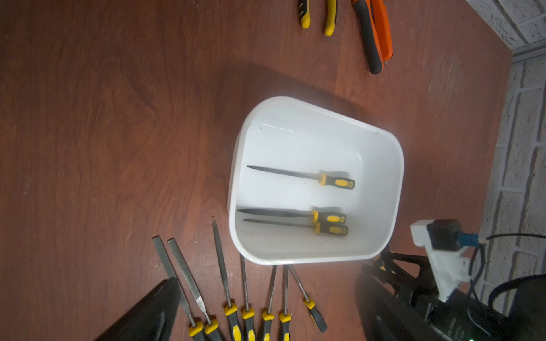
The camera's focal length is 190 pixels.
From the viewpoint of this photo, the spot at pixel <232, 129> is twenty-four centimetres away.
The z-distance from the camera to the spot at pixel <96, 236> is nineteen centimetres.
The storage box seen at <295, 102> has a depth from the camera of twenty centimetres.
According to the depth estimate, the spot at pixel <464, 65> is forty-four centimetres from the camera.
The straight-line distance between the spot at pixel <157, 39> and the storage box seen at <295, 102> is sixteen centimetres.
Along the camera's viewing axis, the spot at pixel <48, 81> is seventeen centimetres out.
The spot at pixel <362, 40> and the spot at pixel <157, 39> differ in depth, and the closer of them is the spot at pixel <157, 39>.
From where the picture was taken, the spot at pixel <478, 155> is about fifty-one centimetres away.
